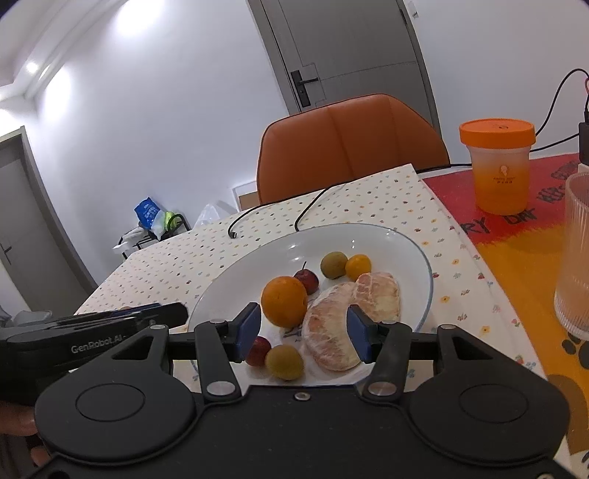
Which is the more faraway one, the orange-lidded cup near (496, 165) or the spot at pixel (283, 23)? The spot at pixel (283, 23).
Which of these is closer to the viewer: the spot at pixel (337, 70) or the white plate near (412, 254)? Looks like the white plate near (412, 254).
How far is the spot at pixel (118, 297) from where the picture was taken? Looks like 41.7 cm.
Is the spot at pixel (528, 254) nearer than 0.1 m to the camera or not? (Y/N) N.
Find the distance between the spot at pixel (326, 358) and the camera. 17.3 cm, roughly.
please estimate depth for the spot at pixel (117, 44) I'd say 130.2 cm.
